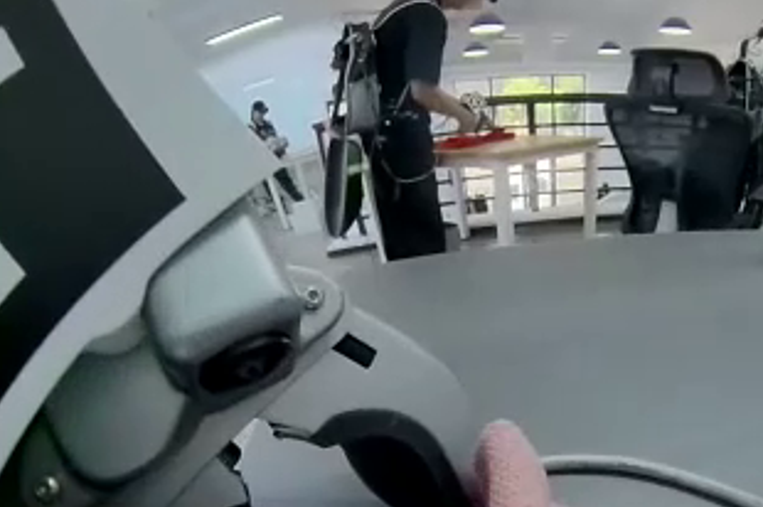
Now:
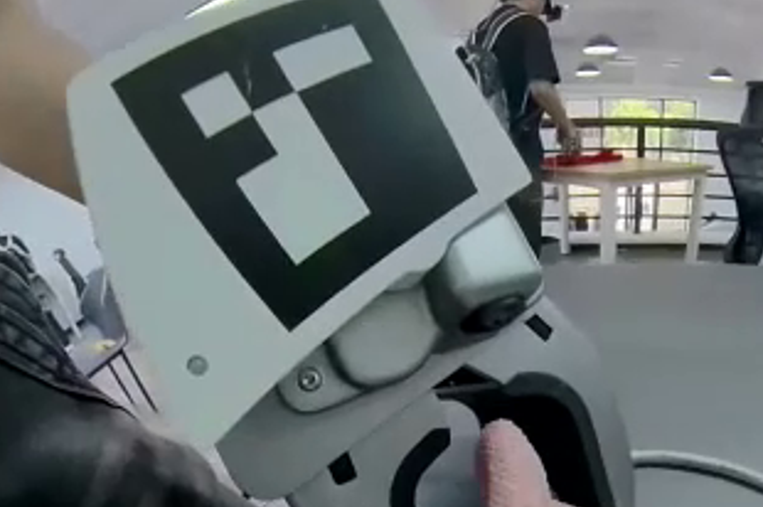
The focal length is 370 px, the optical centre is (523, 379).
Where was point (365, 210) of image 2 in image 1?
[19, 272]
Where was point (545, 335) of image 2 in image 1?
[366, 361]
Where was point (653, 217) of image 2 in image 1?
[550, 194]
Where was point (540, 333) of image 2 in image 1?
[359, 359]
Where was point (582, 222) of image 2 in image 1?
[480, 204]
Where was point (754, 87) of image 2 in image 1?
[638, 55]
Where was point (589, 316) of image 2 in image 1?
[482, 308]
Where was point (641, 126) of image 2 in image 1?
[531, 103]
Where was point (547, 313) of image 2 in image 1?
[369, 331]
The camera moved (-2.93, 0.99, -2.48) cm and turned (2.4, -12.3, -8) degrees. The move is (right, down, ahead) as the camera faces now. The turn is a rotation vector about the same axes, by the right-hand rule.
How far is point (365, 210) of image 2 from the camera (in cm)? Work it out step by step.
In image 1: (19, 272)
Lens distortion: too large to triangulate
Estimated depth ≈ 6.4 cm
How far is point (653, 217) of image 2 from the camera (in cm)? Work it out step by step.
In image 1: (550, 194)
Lens distortion: too large to triangulate
Estimated depth ≈ 299.4 cm
